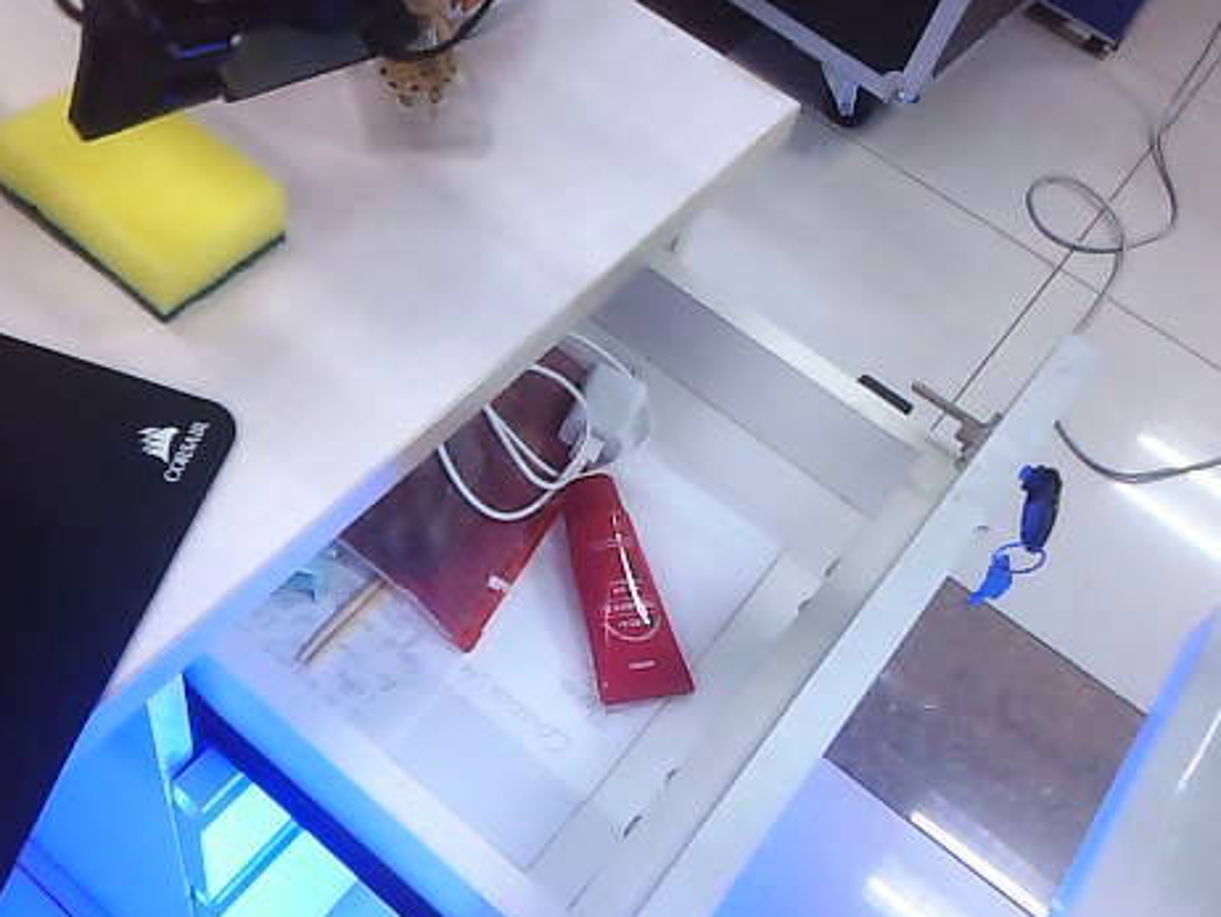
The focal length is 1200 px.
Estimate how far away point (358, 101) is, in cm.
57.0
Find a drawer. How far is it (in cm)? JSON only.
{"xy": [561, 841], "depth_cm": 52.8}
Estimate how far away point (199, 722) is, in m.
0.531
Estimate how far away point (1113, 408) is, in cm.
162.2
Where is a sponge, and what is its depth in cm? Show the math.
Position in the image: (154, 202)
Opposite edges: (33, 106), (240, 266)
Span in the image = sqrt((240 - 33)**2 + (266 - 106)**2) = 262 px
Real span ~ 10.5 cm
Distance = focal length * real span / span in the image = 1200 * 10.5 / 262 = 48.1 cm
